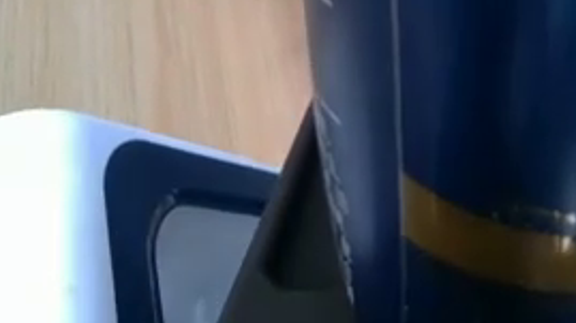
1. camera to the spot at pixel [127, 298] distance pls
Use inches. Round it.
I'd say 5 in.
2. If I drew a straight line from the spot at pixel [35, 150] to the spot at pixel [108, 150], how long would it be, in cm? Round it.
Estimated: 1 cm.
